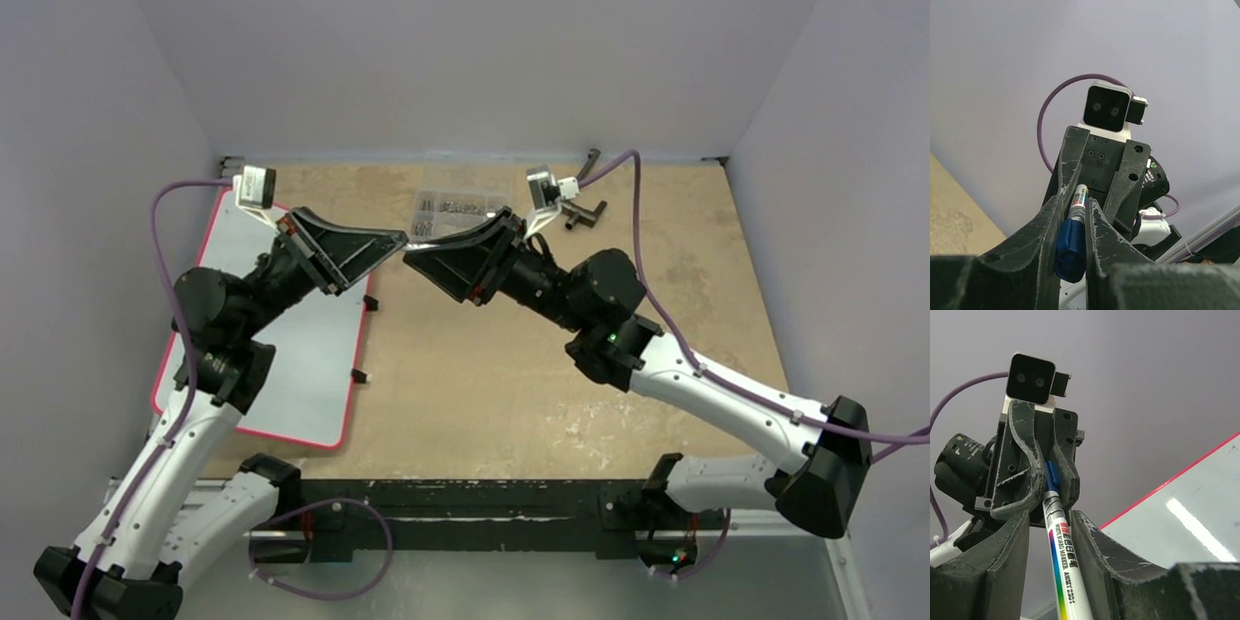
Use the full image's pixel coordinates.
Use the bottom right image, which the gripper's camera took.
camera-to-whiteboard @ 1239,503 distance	51.0 cm.
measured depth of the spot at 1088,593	8.7 cm.
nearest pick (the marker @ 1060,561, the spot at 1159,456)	The marker @ 1060,561.
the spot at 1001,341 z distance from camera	58.4 cm.
